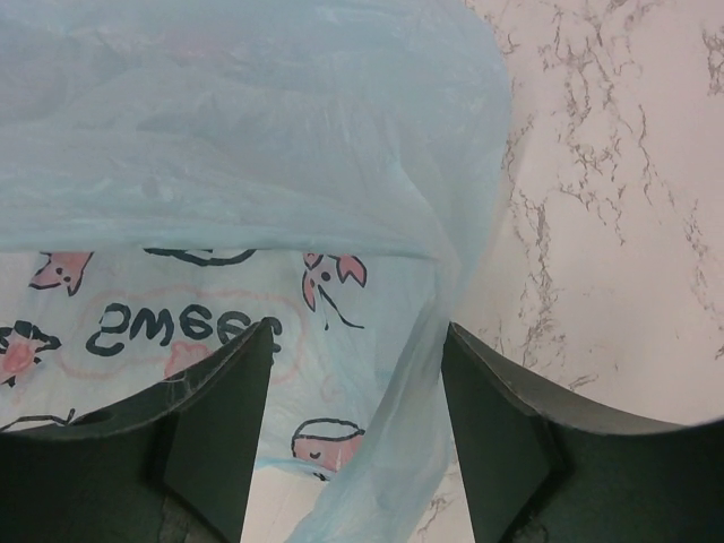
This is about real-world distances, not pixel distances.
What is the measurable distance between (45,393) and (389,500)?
0.211m

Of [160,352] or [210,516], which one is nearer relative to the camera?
[210,516]

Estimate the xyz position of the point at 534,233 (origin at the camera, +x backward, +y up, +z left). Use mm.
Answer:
(-282, 25, -112)

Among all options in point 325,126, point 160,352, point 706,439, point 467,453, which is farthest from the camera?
point 325,126

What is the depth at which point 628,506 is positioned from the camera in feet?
0.170

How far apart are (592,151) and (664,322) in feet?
0.387

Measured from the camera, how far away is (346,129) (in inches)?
11.57

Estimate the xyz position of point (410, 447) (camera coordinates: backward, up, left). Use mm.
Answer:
(-247, -98, -28)

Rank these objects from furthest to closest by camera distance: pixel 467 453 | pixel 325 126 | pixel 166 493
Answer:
1. pixel 325 126
2. pixel 467 453
3. pixel 166 493

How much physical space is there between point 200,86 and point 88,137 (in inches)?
3.28

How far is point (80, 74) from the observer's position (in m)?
0.309

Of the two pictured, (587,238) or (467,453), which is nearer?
(467,453)

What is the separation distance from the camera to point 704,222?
278mm

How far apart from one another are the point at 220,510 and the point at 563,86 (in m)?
0.319

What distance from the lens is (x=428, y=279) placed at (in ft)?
0.898

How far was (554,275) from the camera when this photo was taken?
0.277 meters

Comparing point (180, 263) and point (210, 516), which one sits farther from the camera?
point (180, 263)

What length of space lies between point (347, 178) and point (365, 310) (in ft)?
0.289

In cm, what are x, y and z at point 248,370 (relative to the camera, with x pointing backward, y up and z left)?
(-11.8, -2.6, 3.0)

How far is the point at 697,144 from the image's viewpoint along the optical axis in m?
0.286

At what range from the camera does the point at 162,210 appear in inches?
11.09

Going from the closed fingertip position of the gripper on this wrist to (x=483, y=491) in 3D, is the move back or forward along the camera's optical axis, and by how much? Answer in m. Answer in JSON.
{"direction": "back", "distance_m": 0.047}

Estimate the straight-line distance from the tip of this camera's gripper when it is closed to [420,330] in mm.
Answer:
115

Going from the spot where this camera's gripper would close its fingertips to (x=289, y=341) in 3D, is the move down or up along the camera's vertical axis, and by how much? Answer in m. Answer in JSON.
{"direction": "down", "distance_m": 0.021}

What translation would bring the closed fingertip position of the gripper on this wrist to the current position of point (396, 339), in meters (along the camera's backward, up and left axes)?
(-0.114, -0.019, -0.024)

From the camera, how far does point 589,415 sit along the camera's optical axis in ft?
0.244

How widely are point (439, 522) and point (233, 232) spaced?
0.215 m
